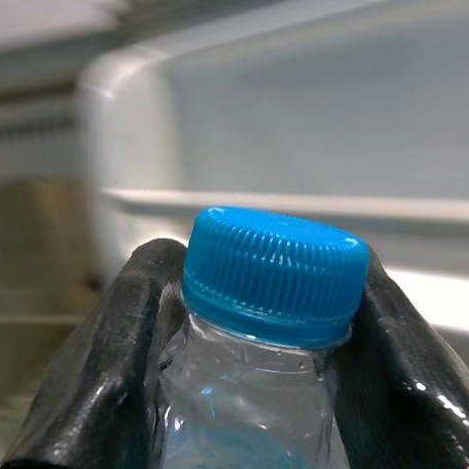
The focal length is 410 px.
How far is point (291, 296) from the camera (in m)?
0.062
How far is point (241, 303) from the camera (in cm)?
6.4
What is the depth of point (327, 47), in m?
0.220
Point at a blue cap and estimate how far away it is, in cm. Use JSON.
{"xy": [274, 272], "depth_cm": 6.2}
